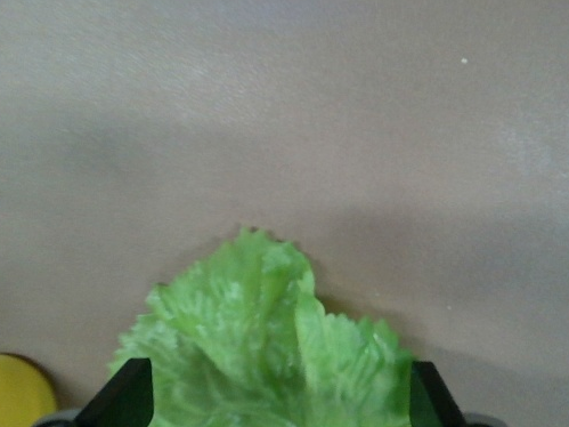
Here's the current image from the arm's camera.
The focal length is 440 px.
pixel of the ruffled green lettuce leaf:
(271, 375)
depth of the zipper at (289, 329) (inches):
Not in view
